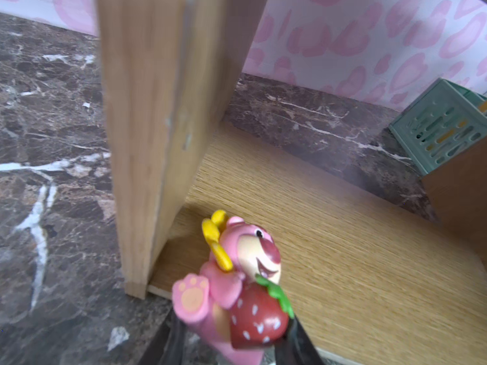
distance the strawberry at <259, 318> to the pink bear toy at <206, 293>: 2.1 cm.
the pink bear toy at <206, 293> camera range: 8.3 cm.
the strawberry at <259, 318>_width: 2.2 cm.
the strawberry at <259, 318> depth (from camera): 7.4 cm.
